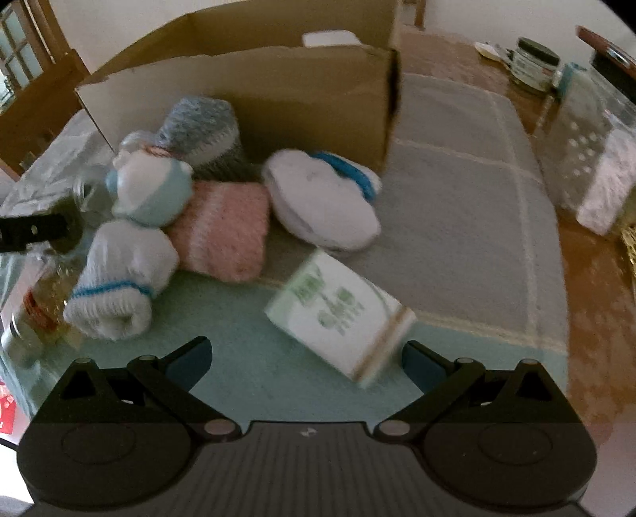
- Which is farther from the spot the photo was taken from, the surface at (152, 55) or the surface at (256, 185)?
(A) the surface at (152, 55)
(B) the surface at (256, 185)
- (A) the surface at (152, 55)
- Find the depth of the surface at (528, 196).
(A) 0.090 metres
(B) 0.189 metres
- (B) 0.189 metres
- Q: distance between the surface at (152, 55) and the surface at (330, 222)?
(A) 0.325 metres
(B) 1.415 metres
(C) 0.678 metres
(D) 2.949 metres
- (A) 0.325 metres
